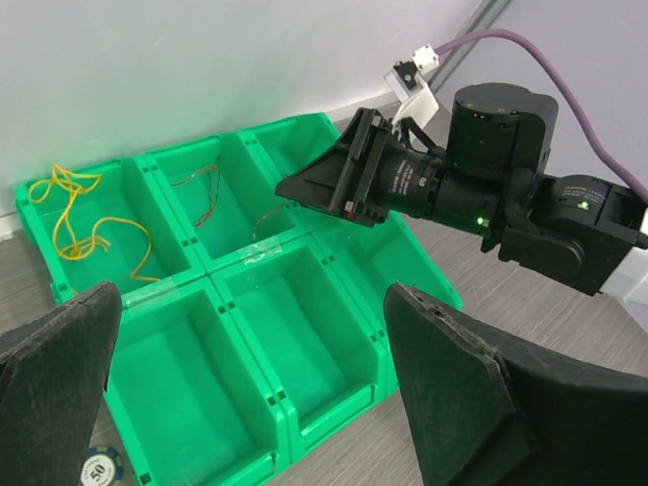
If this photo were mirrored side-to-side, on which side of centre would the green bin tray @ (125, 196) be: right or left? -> Right
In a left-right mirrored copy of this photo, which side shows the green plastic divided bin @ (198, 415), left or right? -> Right
